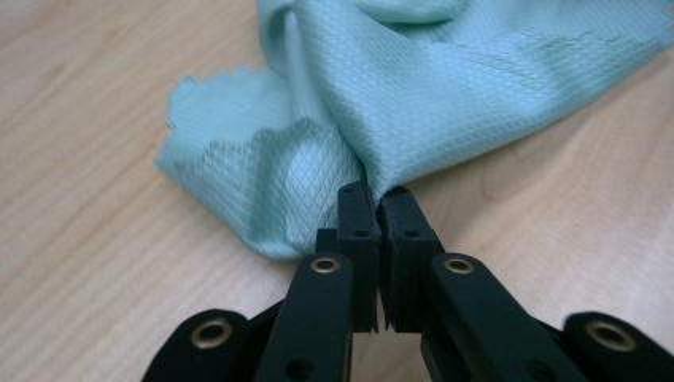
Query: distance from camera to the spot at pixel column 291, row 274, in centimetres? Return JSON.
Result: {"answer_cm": 10.3}
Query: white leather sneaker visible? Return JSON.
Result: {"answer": false}
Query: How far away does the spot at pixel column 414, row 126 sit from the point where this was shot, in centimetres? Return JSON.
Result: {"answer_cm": 9.9}
